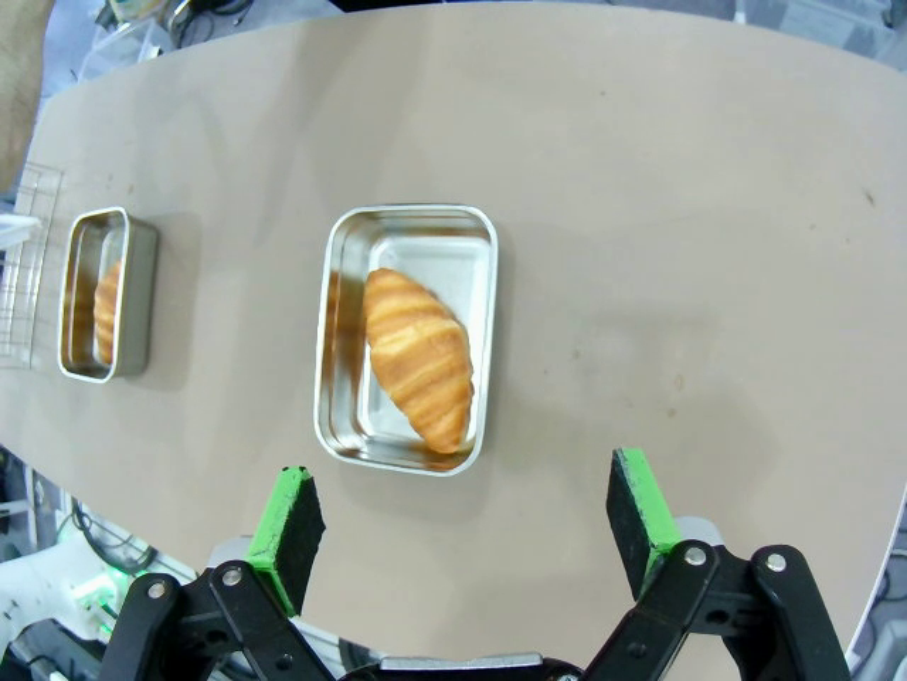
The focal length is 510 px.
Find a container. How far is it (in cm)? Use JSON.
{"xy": [442, 247], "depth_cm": 39.3}
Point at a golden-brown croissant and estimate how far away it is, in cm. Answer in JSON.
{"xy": [105, 294], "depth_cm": 45.2}
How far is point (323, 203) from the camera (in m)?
0.42
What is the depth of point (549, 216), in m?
0.37
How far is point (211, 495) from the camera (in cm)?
46.0
